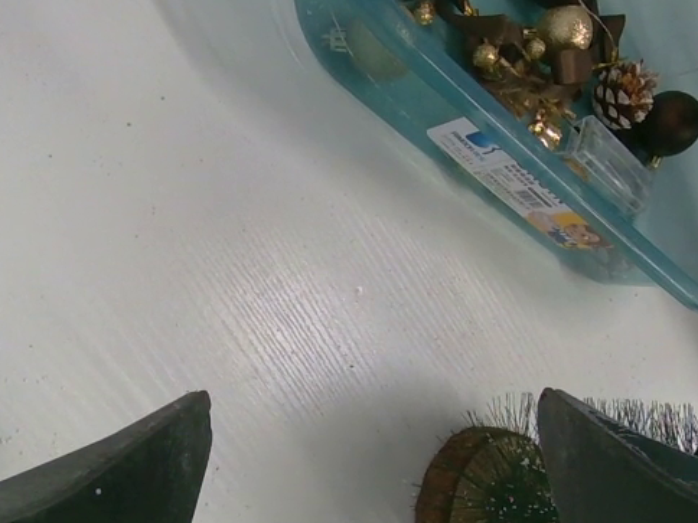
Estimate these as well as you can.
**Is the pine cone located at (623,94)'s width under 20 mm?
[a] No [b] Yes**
a

